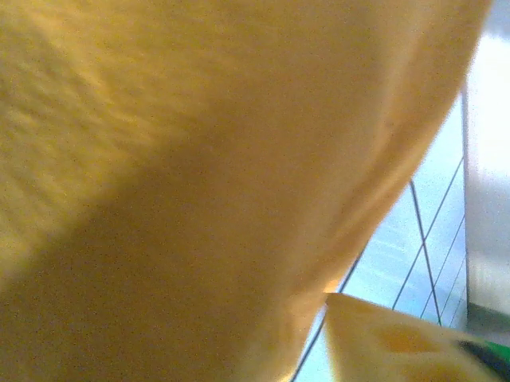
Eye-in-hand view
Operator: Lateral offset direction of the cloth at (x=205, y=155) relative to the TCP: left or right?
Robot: left
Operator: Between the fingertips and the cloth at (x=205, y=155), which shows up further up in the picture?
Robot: the cloth at (x=205, y=155)
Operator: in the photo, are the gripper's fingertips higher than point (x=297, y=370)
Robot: yes
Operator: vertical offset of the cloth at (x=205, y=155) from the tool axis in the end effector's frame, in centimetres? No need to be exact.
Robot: 4 centimetres up
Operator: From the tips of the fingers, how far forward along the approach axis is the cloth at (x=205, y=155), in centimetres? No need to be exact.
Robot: 2 centimetres
